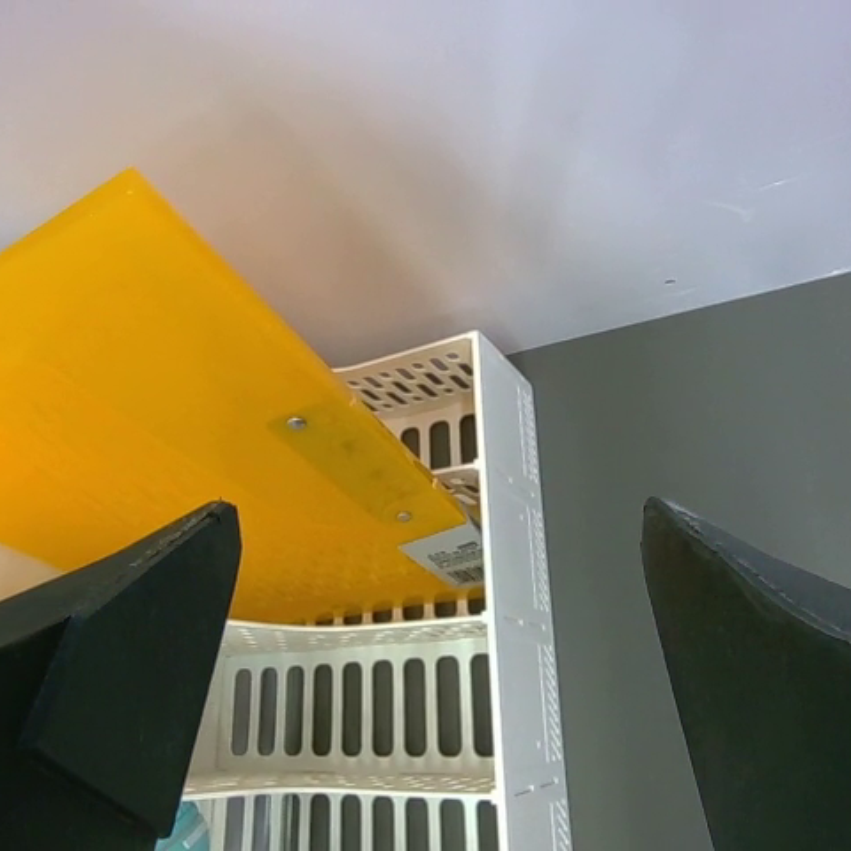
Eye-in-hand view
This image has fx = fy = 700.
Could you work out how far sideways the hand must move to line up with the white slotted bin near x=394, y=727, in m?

Left by 0.026 meters.

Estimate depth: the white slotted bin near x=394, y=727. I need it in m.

0.437 meters.

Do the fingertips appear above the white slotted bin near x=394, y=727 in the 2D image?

Yes.

